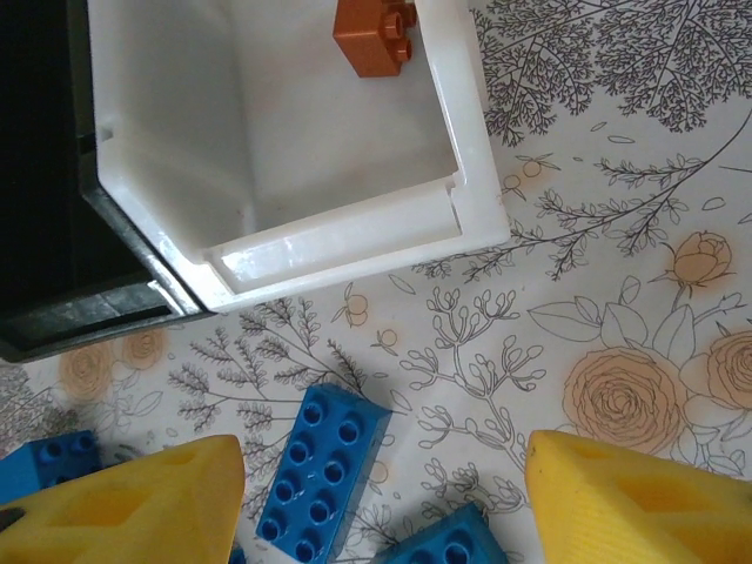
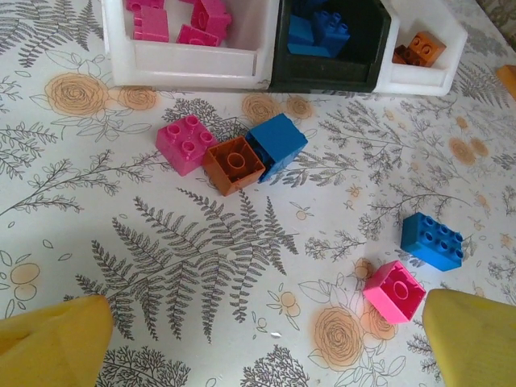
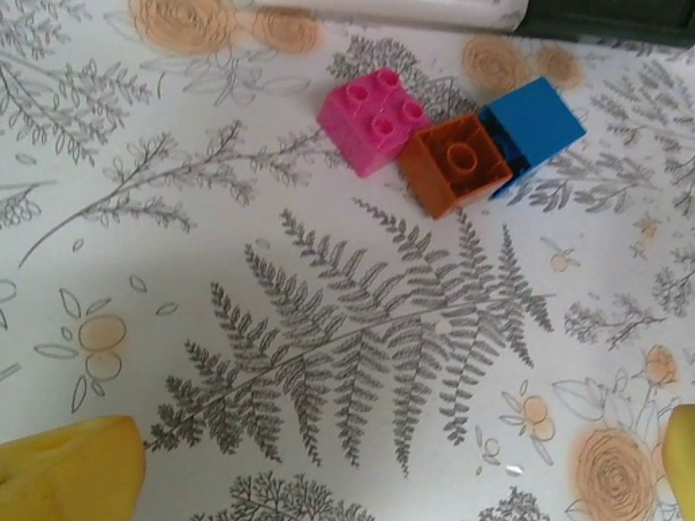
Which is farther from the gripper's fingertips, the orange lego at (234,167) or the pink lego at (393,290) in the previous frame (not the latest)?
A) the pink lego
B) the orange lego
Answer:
A
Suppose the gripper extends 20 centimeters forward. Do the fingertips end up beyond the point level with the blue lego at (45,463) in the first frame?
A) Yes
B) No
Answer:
A
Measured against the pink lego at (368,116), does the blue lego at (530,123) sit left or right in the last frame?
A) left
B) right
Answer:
B
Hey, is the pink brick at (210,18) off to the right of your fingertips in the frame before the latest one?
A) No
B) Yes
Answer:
A
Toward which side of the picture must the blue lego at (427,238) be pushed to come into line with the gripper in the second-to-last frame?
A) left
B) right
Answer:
A
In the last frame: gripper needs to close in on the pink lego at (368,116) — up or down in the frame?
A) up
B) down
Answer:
A
